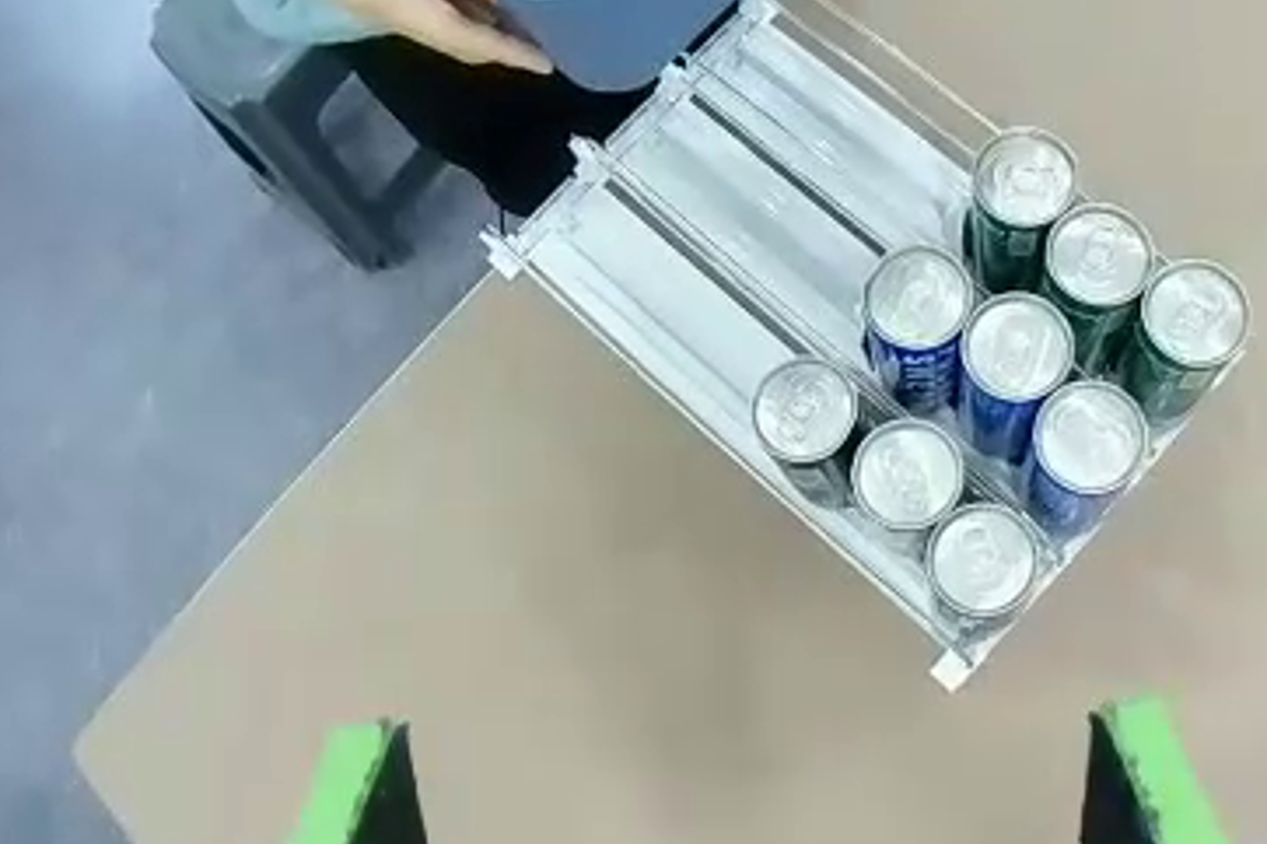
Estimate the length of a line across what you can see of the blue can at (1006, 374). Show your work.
Actual span ≈ 4.3 cm
Opposite edges: (964, 353), (1049, 395)
Span in the image = √((1049 - 964)² + (395 - 353)²) = 95 px
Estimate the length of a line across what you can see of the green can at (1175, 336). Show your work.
Actual span ≈ 4.7 cm
Opposite edges: (1142, 308), (1220, 373)
Span in the image = √((1220 - 1142)² + (373 - 308)²) = 102 px
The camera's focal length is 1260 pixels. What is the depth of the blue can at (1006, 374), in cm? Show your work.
Depth = focal length × actual span / span in the image = 1260 × 4.3 / 95 = 57.0 cm
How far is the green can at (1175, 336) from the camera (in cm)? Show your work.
Depth = focal length × actual span / span in the image = 1260 × 4.7 / 102 = 58.1 cm
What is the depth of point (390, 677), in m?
0.708
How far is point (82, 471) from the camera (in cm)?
172.1
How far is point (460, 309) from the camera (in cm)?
76.5
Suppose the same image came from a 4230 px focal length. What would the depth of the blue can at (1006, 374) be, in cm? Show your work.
Depth = focal length × actual span / span in the image = 4230 × 4.3 / 95 = 191.5 cm
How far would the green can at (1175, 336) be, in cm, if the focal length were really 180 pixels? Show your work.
Depth = focal length × actual span / span in the image = 180 × 4.7 / 102 = 8.3 cm
